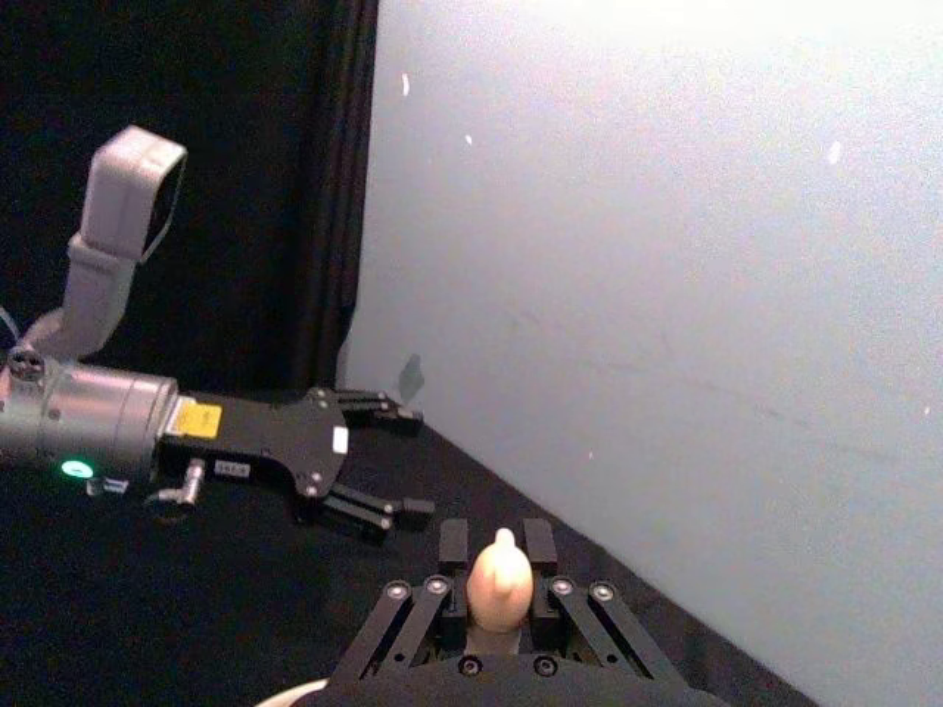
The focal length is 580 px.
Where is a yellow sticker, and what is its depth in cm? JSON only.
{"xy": [198, 420], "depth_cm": 31.4}
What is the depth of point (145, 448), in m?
0.293
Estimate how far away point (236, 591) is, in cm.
39.3
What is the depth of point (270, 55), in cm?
85.6
